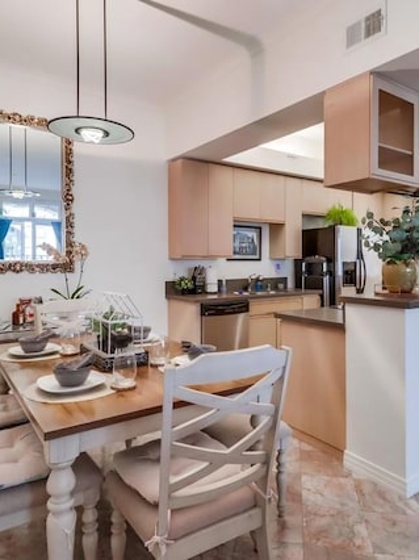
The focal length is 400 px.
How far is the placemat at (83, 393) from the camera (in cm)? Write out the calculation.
Endpoints: (22, 393), (111, 388)
Actual size ≈ 33.4 cm
Size in pixels = sqrt((111 - 22)^2 + (393 - 388)^2) = 89 px
Distance = focal length * actual size / size in pixels = 400 * 33.4 / 89 = 150.1 cm
